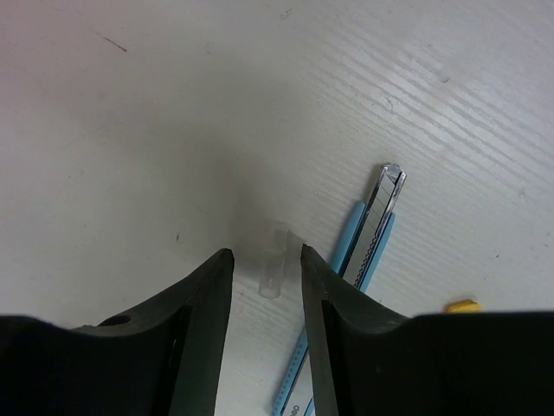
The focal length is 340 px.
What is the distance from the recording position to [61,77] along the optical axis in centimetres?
13.6

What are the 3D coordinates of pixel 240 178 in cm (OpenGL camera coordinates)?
(-1.6, 1.3, -14.4)

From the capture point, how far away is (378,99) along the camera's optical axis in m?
0.13

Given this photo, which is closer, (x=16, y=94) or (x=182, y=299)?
(x=182, y=299)

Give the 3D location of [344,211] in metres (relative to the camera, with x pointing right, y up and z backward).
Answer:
(0.028, -0.001, -0.146)

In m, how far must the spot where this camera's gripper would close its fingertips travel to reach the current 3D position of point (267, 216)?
0.02

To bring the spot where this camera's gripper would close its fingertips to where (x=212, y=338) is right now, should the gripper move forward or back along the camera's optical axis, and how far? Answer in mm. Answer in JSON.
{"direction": "back", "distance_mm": 51}

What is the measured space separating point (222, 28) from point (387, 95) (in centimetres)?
6.8

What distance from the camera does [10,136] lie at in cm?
14.4

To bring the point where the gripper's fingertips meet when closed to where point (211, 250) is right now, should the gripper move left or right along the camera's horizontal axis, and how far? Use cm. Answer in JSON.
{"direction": "left", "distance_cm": 2.5}

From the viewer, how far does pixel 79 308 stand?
0.17 metres

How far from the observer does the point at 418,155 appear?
13.8cm

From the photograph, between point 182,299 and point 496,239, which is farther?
point 496,239

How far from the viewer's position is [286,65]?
0.429ft

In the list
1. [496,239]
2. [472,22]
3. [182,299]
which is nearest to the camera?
[182,299]

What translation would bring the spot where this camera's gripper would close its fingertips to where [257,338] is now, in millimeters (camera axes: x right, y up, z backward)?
(-5, -43, -17)

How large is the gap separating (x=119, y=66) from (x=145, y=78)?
0.01 meters

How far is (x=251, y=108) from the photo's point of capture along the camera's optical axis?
136 mm

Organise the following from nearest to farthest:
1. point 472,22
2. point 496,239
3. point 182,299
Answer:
point 182,299
point 472,22
point 496,239

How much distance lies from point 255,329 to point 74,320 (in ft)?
0.30

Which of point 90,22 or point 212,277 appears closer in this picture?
point 212,277

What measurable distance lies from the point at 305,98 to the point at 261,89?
1.7 cm

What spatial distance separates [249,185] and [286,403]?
0.11m

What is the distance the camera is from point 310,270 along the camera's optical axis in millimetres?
115

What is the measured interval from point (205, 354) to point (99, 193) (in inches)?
3.78

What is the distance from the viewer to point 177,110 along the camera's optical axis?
0.451 feet

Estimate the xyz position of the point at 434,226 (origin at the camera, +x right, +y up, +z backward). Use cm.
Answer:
(6.7, -0.7, -14.6)
